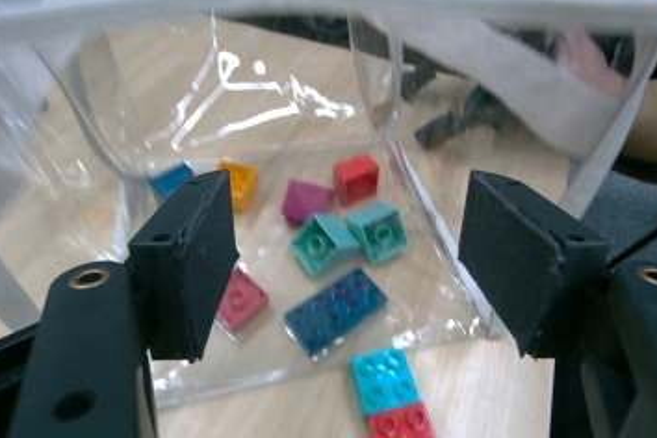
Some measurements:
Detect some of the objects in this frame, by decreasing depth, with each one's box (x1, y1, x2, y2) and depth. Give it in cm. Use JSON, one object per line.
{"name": "orange toy brick", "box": [217, 161, 258, 212], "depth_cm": 32.3}
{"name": "red toy brick", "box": [334, 154, 379, 206], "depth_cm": 31.0}
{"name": "magenta toy brick", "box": [282, 180, 334, 225], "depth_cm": 30.4}
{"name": "blue toy brick", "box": [150, 163, 193, 202], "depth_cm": 30.0}
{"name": "blue toy brick", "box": [347, 202, 408, 264], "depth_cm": 28.8}
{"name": "blue toy brick", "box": [291, 215, 360, 277], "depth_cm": 28.1}
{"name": "magenta toy brick", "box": [217, 267, 269, 332], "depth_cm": 26.7}
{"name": "blue toy brick", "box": [284, 269, 388, 358], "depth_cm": 25.9}
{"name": "blue toy brick", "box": [351, 349, 419, 416], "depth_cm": 22.8}

